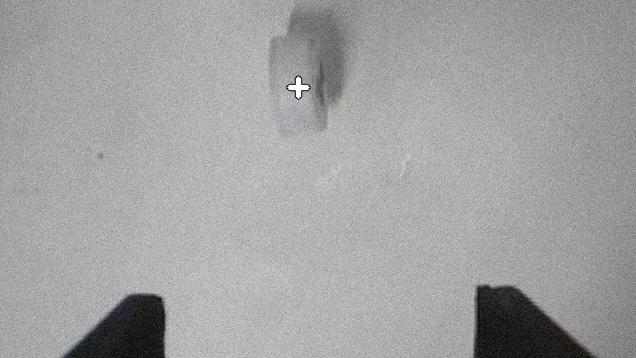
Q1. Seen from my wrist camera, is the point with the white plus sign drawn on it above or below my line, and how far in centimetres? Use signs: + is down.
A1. -1.3

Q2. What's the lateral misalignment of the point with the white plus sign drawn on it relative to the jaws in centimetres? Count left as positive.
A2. 0.4

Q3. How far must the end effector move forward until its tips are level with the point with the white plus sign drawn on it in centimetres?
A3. 10.0

